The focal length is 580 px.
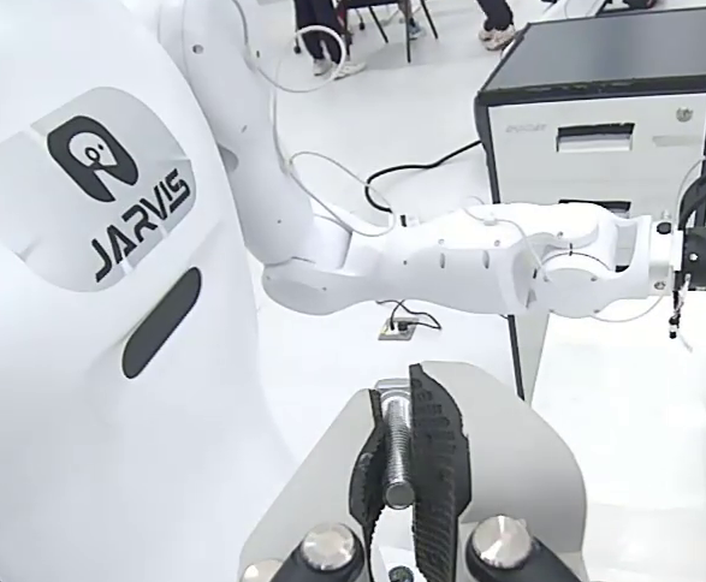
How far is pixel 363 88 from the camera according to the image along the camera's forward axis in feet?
11.786

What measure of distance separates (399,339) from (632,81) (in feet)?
3.641

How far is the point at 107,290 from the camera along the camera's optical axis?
0.830 ft

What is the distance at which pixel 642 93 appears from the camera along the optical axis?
84.0 centimetres

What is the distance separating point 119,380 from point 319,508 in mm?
204

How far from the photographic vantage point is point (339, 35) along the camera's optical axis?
12.350 feet

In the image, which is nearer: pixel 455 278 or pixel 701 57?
pixel 455 278

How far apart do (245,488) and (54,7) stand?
10.56 inches

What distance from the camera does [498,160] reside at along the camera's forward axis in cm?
99.3

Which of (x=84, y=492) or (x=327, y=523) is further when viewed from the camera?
(x=84, y=492)

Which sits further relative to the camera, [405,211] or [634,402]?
[405,211]

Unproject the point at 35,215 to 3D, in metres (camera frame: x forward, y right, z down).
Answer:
(0.241, -0.117, -0.026)

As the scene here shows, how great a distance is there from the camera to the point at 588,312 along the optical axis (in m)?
0.547

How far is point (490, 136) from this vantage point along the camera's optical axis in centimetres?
97.5

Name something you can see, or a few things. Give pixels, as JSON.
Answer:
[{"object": "threaded bolt", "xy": [395, 465]}]

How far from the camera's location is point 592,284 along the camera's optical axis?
524 millimetres

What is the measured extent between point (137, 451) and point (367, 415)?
21.4cm

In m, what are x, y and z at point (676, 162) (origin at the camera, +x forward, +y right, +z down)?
(0.867, 0.488, -0.203)
